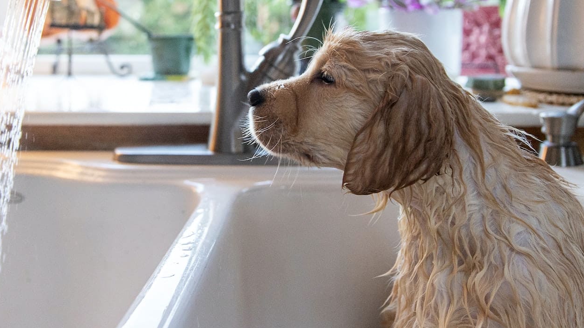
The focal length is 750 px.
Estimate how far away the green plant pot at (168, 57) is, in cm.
160.6
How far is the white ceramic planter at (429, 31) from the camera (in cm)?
145.5
